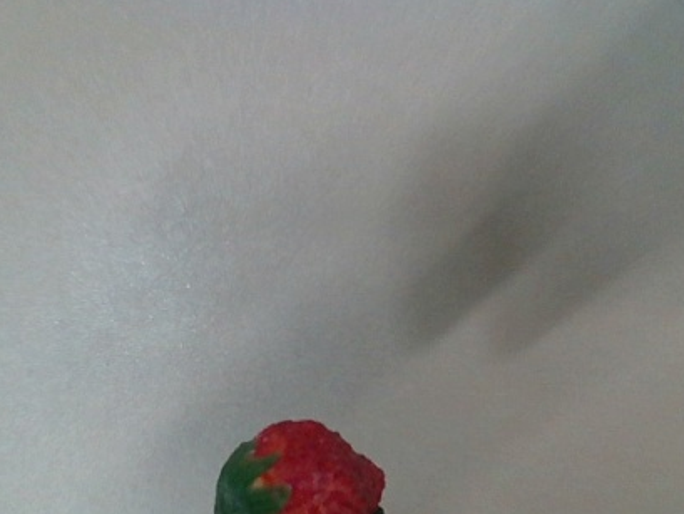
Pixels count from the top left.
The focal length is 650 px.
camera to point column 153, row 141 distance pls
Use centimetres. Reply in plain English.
21.7 cm.

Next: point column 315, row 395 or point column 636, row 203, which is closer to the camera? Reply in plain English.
Point column 636, row 203, by the look of it.

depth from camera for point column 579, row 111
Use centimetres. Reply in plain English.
Around 19.6 cm.

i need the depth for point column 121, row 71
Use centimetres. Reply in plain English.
Point column 121, row 71 sits about 21.1 cm away.

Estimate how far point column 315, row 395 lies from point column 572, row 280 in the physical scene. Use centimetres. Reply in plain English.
About 10.1 cm, straight-line.

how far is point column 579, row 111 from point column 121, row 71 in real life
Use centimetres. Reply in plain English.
About 14.3 cm apart.

